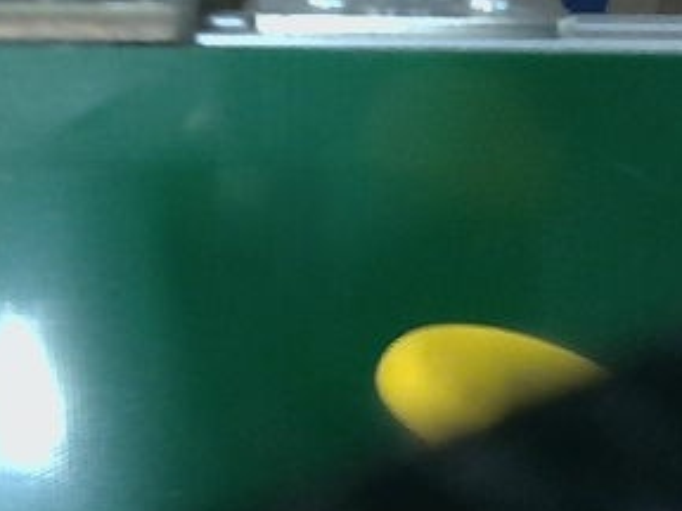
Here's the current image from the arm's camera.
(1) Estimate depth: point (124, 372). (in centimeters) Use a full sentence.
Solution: From the lens, point (124, 372) is about 17.6 cm away.
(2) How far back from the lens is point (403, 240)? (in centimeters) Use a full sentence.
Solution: Along the camera's viewing axis, point (403, 240) is 16.9 cm out.
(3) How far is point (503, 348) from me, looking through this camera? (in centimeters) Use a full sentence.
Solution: Point (503, 348) appears at a camera distance of 17.4 cm.
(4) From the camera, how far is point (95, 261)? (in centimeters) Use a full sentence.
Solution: Looking through the camera, point (95, 261) is about 16.9 cm away.
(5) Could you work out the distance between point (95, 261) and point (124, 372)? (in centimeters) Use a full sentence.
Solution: The direct distance between point (95, 261) and point (124, 372) works out to 1.9 cm.
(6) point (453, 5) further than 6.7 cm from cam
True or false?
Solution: True.
